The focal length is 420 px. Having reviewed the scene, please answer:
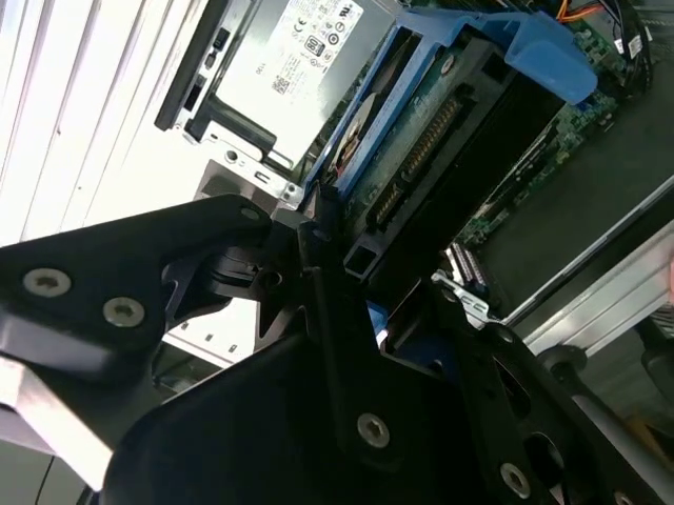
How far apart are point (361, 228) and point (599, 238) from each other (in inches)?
11.56

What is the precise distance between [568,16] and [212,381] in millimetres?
427

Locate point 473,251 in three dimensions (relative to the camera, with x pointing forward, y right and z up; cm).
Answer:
(51.0, 16.9, -0.2)

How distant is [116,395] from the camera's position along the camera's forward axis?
0.065 metres

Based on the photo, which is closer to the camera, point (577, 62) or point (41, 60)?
point (577, 62)

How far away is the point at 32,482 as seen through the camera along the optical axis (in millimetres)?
1056

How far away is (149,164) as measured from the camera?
1.614 ft

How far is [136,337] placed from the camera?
0.065 m

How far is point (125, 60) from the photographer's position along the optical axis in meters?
0.431

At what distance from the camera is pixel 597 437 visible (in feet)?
0.298

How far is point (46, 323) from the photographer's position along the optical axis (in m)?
0.061

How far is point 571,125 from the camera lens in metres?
0.435

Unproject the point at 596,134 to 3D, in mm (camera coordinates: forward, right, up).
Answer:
(431, 273, 122)

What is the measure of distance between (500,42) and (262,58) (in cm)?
21.2

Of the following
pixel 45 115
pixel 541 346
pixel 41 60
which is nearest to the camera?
pixel 41 60

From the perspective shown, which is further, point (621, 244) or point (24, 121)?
point (24, 121)

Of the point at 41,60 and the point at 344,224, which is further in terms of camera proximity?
the point at 41,60

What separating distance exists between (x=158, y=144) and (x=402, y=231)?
0.436m

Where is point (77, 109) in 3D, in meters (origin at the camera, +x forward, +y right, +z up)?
(0.460, -0.287, 0.157)

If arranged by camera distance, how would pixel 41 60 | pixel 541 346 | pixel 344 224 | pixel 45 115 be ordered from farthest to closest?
1. pixel 541 346
2. pixel 45 115
3. pixel 41 60
4. pixel 344 224

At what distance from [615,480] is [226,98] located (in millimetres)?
293

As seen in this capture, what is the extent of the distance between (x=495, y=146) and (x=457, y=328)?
0.049m

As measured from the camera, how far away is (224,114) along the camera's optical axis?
0.965ft
